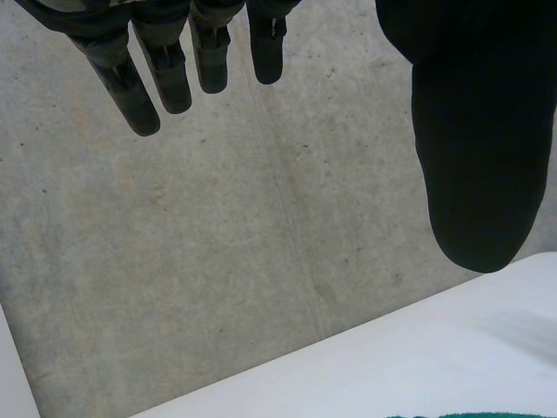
* **viewer distance to the spot at (21, 37):** 622 mm
* **range to the spot at (509, 404):** 436 mm
* **farther object (the spot at (529, 401) | the spot at (178, 182)):** the spot at (178, 182)
* **camera distance the spot at (247, 32) minus the spot at (530, 358):** 214 mm
* **distance from camera to the spot at (309, 394):** 588 mm
